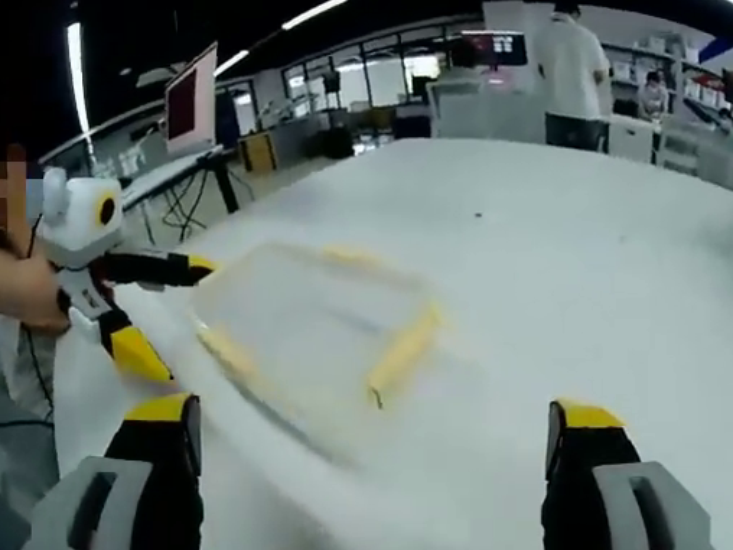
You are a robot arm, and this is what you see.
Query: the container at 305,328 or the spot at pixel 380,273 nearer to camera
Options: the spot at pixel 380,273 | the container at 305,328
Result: the spot at pixel 380,273
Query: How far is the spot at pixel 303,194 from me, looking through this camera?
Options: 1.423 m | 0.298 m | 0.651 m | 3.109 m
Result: 0.651 m
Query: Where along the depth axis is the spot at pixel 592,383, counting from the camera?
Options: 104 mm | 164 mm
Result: 164 mm
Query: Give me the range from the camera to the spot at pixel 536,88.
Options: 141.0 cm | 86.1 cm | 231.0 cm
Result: 231.0 cm
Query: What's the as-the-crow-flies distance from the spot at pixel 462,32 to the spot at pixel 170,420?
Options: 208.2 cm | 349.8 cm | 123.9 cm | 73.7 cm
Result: 349.8 cm
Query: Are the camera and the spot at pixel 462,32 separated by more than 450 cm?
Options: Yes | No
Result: No
